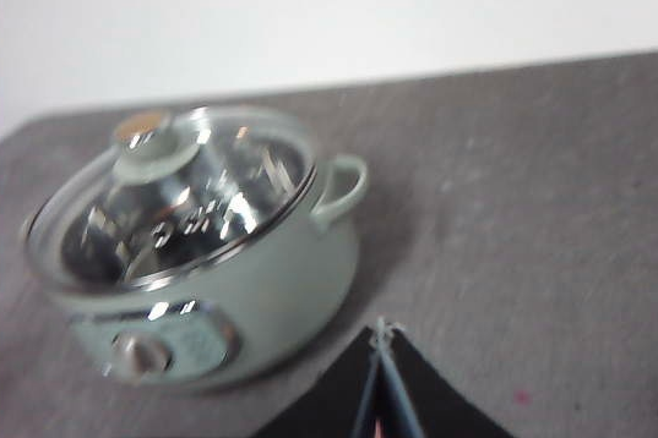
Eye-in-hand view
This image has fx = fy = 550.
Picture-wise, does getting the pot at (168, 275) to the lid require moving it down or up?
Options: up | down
up
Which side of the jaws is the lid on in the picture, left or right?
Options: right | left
left
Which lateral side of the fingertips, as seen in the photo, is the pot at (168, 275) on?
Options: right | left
left
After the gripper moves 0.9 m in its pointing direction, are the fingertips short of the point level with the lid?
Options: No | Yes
No
